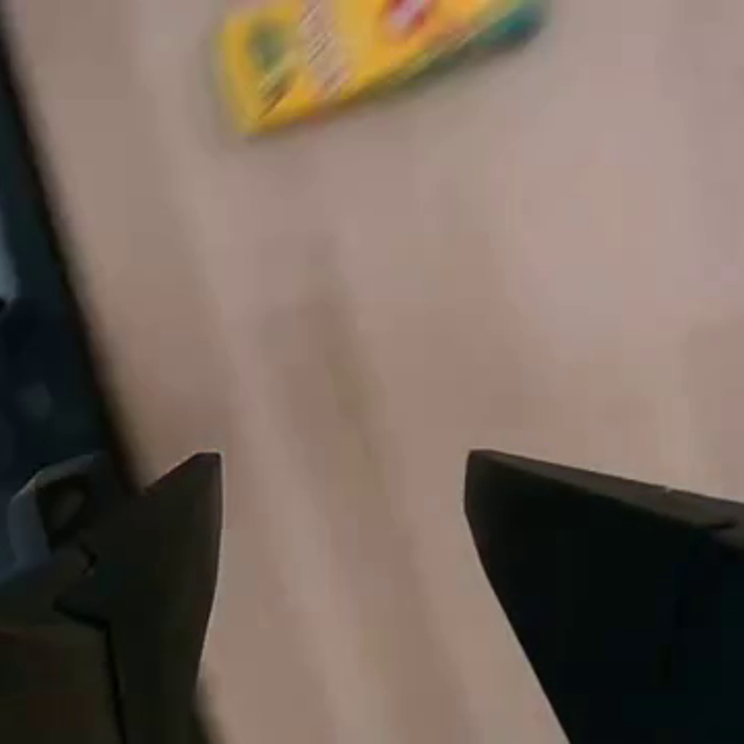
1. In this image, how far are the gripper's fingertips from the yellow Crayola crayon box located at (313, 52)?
15.9 cm
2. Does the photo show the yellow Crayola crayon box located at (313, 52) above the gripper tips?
yes
